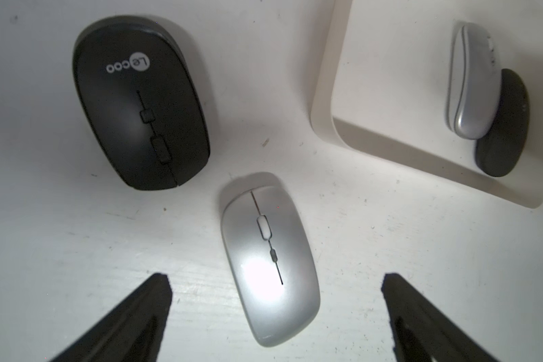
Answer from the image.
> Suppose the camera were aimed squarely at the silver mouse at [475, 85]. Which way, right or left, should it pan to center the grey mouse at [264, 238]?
left
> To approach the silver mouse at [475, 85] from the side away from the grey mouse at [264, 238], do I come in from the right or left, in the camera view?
right
